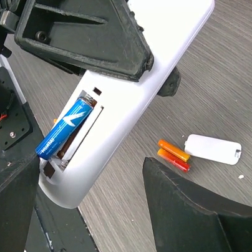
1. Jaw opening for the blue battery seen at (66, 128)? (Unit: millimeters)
10 millimeters
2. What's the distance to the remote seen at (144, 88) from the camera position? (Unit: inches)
5 inches
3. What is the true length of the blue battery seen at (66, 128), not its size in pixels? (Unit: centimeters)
5 centimeters
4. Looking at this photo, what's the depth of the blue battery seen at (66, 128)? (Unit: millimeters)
138 millimeters
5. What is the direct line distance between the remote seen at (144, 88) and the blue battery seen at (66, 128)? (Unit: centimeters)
5 centimeters
